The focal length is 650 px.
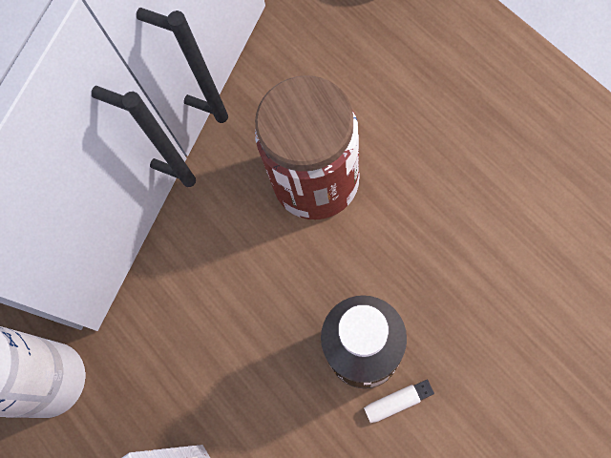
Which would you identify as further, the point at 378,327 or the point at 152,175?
the point at 152,175

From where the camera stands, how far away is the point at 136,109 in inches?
15.25

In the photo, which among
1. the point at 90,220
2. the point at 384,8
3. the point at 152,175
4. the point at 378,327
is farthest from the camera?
the point at 384,8

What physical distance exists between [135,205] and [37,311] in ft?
0.352

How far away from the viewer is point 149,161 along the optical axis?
0.504 meters

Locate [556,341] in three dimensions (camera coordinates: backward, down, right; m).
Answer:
(-0.498, 0.086, 0.193)

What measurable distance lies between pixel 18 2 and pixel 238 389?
12.28 inches

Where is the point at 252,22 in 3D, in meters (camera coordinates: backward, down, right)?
(-0.592, -0.189, -0.049)

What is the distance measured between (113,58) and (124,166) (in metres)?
0.089

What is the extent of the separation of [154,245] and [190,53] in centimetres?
18.5

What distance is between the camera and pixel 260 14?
0.602 m

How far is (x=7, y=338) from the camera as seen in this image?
42.0 centimetres

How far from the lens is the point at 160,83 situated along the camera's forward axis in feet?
1.558

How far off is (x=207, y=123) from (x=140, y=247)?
0.126 metres

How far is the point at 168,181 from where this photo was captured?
55.0 centimetres

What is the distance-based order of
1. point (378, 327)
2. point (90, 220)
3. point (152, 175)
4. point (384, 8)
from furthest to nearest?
point (384, 8), point (152, 175), point (90, 220), point (378, 327)

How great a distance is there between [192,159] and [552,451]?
1.221 feet

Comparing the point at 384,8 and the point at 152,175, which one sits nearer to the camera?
the point at 152,175

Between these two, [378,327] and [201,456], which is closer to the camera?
[378,327]

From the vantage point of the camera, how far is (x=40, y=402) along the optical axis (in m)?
0.463

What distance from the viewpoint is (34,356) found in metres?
0.445

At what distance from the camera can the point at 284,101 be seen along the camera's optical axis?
44.6cm

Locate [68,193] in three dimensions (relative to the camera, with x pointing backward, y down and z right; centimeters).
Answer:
(-41.5, -2.3, -15.2)
